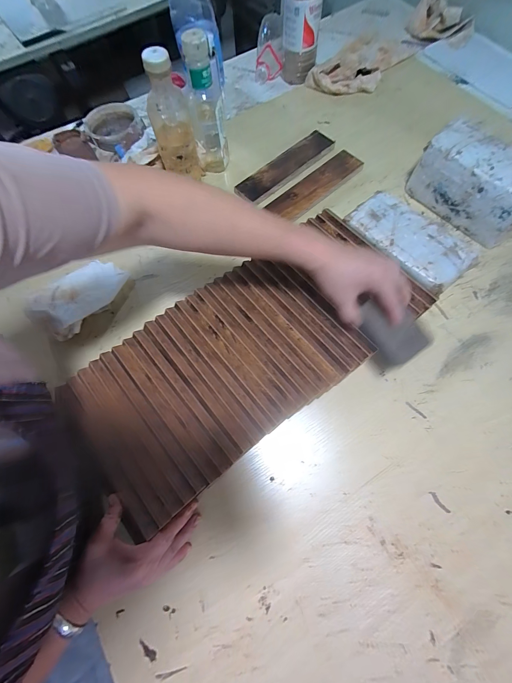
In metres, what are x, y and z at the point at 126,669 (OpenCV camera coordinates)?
(-0.159, 0.403, 0.310)

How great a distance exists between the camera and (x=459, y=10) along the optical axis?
2.377ft

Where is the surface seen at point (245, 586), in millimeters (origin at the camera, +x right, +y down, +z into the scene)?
(-14, 325, 340)

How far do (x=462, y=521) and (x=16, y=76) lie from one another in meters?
1.739

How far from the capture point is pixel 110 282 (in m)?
0.505

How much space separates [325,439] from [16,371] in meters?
0.386

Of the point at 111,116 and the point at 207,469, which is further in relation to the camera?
the point at 111,116

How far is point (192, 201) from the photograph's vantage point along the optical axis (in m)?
0.279

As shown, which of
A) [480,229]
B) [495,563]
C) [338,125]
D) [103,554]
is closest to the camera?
[103,554]

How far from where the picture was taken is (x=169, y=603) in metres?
0.335

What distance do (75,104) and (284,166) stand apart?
1.050 meters

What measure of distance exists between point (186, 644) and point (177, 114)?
0.780m

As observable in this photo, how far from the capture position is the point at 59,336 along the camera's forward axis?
478 mm

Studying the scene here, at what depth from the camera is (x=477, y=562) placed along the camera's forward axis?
34.8 centimetres

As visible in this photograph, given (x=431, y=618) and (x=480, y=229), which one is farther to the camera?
(x=480, y=229)

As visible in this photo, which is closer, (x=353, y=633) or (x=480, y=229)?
(x=353, y=633)

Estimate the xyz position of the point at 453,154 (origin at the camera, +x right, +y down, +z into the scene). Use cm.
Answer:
(33.5, -31.4, 47.3)

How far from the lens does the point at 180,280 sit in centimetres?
52.4

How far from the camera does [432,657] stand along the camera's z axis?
31.4 cm

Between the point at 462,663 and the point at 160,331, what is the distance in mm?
583

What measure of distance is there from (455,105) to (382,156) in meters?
0.186

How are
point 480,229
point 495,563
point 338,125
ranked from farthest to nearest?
point 338,125 > point 480,229 > point 495,563

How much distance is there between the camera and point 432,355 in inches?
17.83
